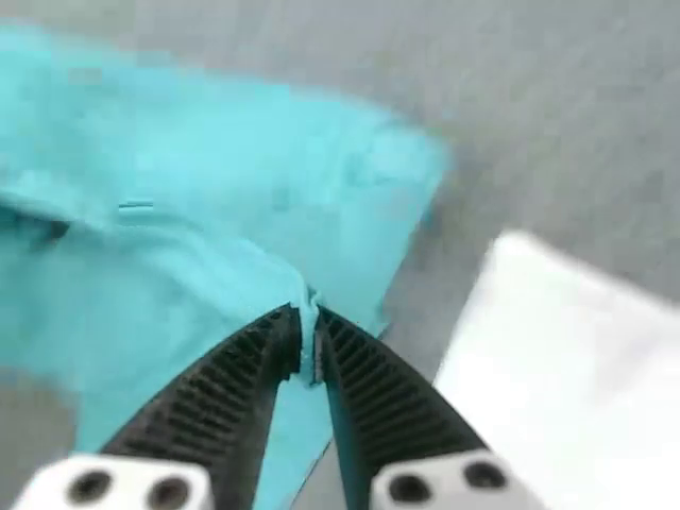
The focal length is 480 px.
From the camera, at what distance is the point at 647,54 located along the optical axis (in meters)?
0.280

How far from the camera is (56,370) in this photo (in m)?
0.252

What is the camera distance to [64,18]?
24.6 centimetres

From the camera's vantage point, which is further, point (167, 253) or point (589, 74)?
point (589, 74)

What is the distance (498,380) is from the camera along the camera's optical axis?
0.844 ft

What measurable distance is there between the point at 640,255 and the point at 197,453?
11.34 inches

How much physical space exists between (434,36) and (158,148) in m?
0.159

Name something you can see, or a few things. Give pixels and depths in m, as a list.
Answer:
- teal shirt [211,203]: 0.244 m
- white shirt [573,362]: 0.264 m

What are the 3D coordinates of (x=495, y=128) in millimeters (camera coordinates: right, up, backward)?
(91, 68, -272)

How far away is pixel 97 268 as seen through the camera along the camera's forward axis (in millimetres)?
246

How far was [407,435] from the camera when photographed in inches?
3.45

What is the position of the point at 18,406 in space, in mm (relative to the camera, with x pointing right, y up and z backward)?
(-166, -83, -255)

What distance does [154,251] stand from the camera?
0.804ft

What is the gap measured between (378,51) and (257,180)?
0.098m

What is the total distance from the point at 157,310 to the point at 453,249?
6.38 inches

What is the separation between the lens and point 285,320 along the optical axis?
0.127m
